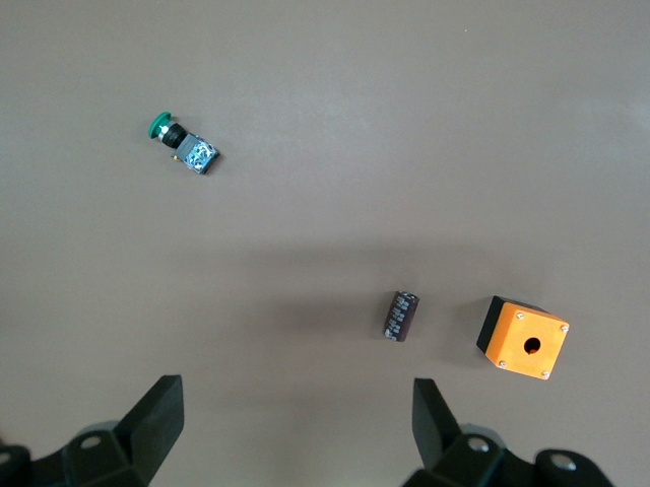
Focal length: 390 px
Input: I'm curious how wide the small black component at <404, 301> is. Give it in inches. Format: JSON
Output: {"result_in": 1.3}
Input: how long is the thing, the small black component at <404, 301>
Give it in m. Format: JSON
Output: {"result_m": 0.066}
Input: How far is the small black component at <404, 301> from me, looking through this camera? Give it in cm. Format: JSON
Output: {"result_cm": 51.3}
